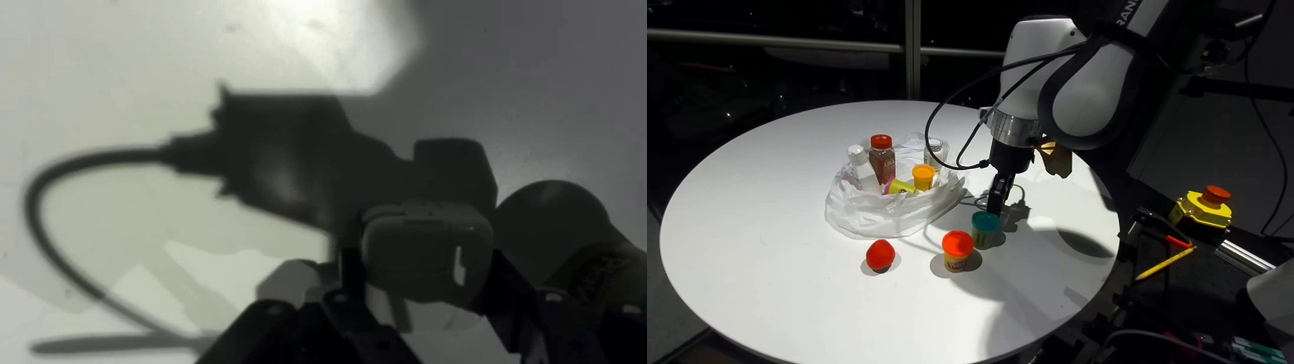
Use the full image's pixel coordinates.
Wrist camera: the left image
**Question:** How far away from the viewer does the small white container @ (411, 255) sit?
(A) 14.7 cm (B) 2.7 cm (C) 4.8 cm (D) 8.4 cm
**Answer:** A

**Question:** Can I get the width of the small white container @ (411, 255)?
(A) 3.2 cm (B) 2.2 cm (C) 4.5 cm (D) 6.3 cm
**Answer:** C

